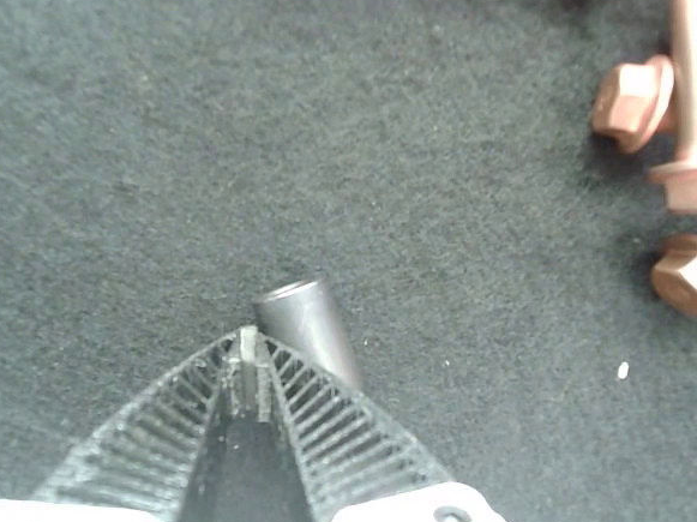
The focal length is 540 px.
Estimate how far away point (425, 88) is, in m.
0.132
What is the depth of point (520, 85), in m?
0.134
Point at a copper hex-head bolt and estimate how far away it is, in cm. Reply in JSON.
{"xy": [631, 105], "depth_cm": 12.1}
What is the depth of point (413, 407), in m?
0.133
